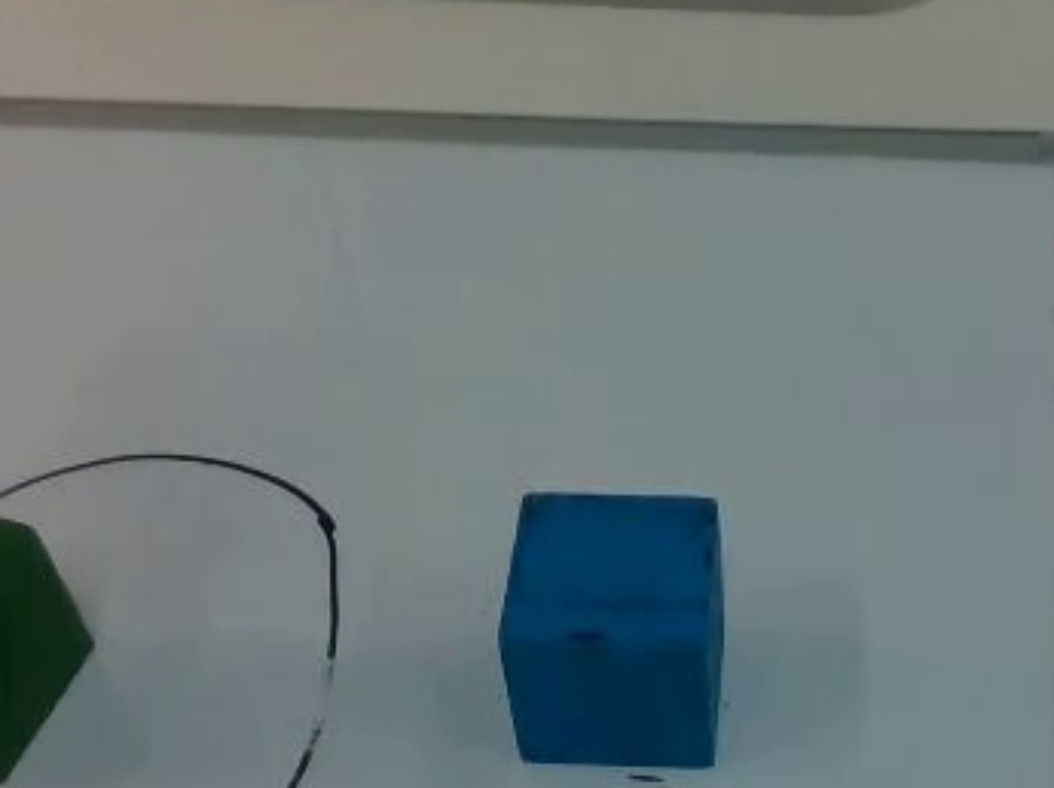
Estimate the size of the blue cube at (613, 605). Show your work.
Actual span: about 6.6 cm
Edges: (609, 764), (616, 495)
Span in pixels = sqrt((616 - 609)^2 + (764 - 495)^2) = 269 px
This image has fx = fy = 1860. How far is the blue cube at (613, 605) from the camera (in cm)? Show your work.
Distance from the camera = focal length * actual span / span in pixels = 1860 * 6.6 / 269 = 45.6 cm
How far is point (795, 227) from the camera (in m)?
0.60
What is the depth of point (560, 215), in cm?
61.2
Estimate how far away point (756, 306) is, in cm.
57.4
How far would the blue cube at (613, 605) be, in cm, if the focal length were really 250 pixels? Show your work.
Distance from the camera = focal length * actual span / span in pixels = 250 * 6.6 / 269 = 6.1 cm
